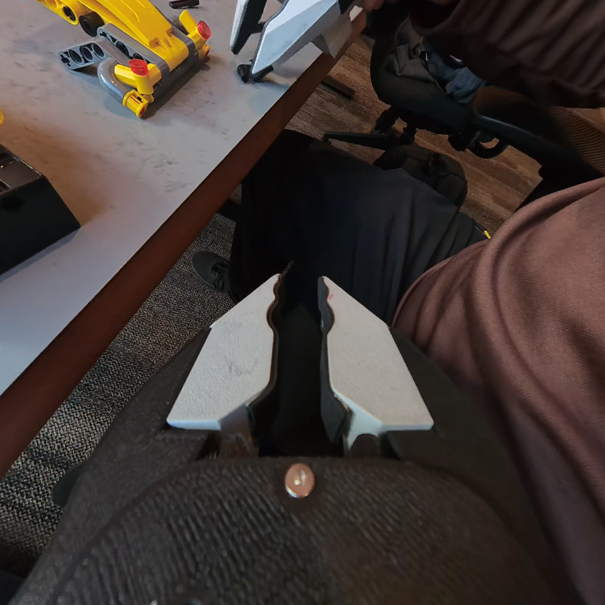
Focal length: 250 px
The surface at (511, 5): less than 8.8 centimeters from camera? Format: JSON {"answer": false}
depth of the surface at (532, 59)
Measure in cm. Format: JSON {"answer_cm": 21.3}
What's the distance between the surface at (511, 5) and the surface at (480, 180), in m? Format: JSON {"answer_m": 1.736}
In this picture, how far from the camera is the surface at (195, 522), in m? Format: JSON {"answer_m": 0.044}
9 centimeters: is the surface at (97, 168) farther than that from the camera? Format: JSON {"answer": true}
